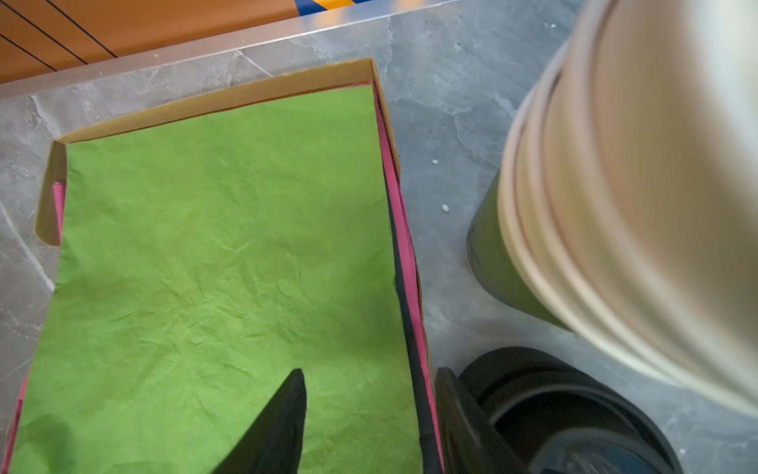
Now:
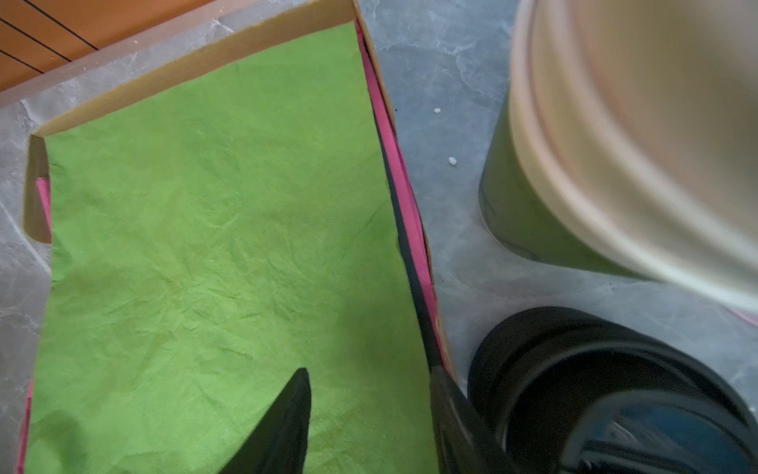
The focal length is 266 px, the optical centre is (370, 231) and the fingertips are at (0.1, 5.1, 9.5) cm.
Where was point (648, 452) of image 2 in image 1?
out of view
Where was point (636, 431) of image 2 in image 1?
[586, 464]
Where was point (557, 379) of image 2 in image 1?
[524, 414]
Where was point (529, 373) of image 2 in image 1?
[502, 405]
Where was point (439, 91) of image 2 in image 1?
[438, 145]
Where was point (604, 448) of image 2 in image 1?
out of view
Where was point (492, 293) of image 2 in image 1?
[472, 330]
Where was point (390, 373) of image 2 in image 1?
[379, 398]
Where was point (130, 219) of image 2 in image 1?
[143, 232]
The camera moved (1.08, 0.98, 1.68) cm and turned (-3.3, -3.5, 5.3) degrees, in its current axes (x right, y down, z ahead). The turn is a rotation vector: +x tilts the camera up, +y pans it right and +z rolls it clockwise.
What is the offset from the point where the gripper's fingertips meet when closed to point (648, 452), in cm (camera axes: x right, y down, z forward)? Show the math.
Same point in image 1: out of view, so can't triangulate
Depth ≈ 8.5 cm
Right of the camera ≈ 8.9 cm
Down from the camera ≈ 6.6 cm
Offset = (right, down, depth) - fingertips = (8.9, 6.6, 8.5) - (0.1, 5.1, 9.5) = (8.8, 1.5, -1.0) cm
Between the fingers? no
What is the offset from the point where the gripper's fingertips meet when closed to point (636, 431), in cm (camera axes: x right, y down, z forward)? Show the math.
Same point in image 1: (586, 464)
Lens distortion: small, but non-square pixels can throw off triangulation
Depth ≈ 8.9 cm
Right of the camera ≈ 8.9 cm
Down from the camera ≈ 6.2 cm
Offset = (right, down, depth) - fingertips = (8.9, 6.2, 8.9) - (0.1, 5.1, 9.5) = (8.8, 1.1, -0.6) cm
Between the fingers? no
